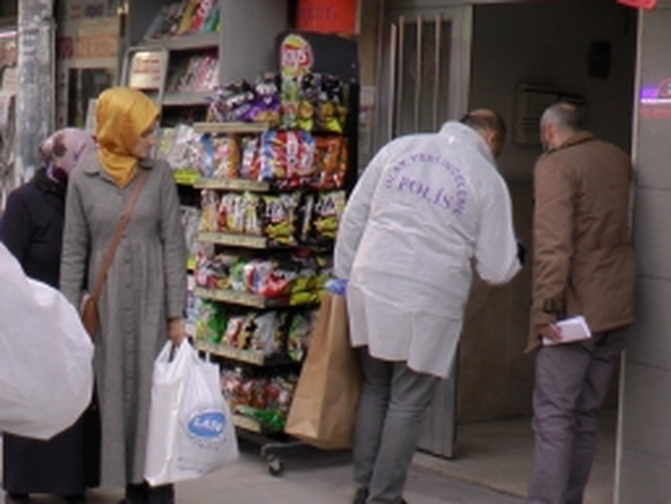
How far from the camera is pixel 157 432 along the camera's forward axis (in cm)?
599

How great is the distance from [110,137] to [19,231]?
72cm

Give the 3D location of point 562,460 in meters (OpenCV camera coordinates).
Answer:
(0.92, 0.85, 5.90)

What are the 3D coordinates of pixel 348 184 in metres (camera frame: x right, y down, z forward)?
(0.07, -0.37, 7.68)

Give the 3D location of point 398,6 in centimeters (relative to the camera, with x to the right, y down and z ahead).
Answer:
(34, -136, 789)

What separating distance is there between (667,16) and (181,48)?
11.2ft

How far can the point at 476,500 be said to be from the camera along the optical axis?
701 centimetres

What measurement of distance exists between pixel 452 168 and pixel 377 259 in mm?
515

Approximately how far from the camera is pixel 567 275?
19.7ft

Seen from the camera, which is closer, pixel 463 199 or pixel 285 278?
pixel 463 199

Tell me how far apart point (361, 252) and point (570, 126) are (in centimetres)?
105

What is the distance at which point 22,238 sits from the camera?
6.46 meters

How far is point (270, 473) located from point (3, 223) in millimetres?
1946

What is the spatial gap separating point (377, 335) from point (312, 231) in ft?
4.33

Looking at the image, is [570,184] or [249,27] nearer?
[570,184]

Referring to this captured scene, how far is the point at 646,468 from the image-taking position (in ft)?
20.7

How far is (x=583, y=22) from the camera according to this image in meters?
8.42

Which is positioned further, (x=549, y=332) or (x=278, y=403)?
(x=278, y=403)

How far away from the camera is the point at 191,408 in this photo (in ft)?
19.6

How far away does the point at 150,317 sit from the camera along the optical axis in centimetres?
624

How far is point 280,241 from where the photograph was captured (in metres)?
7.25
